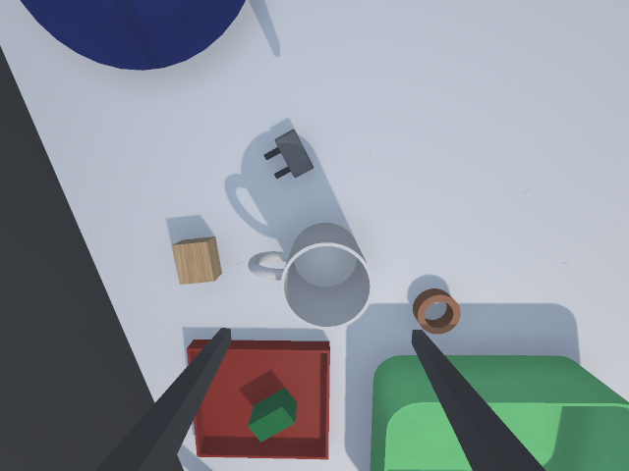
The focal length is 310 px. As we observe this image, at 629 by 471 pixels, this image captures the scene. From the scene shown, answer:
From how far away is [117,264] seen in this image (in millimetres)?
359

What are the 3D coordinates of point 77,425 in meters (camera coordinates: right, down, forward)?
(-0.435, 0.348, 0.560)

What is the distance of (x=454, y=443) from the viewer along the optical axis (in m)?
0.399

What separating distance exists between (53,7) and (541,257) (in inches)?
22.05

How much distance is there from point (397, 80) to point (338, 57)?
0.064 meters

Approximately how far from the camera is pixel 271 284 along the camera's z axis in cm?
36.0

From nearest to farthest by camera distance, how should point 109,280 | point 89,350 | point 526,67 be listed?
point 526,67
point 109,280
point 89,350

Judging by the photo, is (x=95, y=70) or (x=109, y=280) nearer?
(x=95, y=70)

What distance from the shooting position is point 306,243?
26.4cm

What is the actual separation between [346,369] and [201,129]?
0.328 m

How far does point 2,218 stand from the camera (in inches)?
20.61

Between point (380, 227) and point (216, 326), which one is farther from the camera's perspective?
point (216, 326)

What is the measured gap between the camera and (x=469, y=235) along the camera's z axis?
34.3 cm

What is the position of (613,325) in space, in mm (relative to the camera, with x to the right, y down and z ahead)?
(355, 107, 363)

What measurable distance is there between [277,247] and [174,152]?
152 millimetres

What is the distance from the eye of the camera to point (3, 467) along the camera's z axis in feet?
1.444

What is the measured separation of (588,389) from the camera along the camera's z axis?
31.6 centimetres
